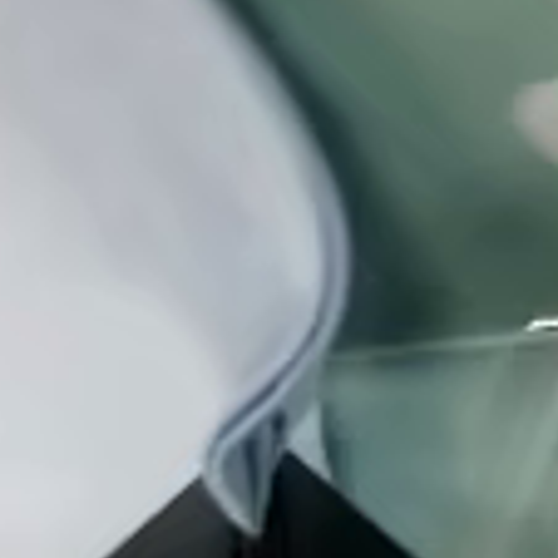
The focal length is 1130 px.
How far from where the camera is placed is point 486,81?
5.06 inches

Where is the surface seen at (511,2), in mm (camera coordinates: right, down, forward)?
(24, -29, 119)

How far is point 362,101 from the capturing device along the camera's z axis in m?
0.142

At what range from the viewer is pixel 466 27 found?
125mm

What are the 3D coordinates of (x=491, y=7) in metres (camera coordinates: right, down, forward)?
(0.023, -0.029, 0.121)

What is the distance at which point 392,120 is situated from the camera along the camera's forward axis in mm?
141

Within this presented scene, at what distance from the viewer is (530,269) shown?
0.146 metres

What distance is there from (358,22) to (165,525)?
7.2cm

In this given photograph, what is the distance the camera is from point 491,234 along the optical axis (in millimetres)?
146

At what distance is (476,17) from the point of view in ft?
0.402

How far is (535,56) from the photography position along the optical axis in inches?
4.81

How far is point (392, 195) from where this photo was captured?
5.95 inches

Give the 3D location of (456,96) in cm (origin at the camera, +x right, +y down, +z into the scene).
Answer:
(2.1, -2.1, 13.3)

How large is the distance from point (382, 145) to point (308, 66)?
0.046 feet

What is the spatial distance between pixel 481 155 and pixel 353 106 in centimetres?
1.8
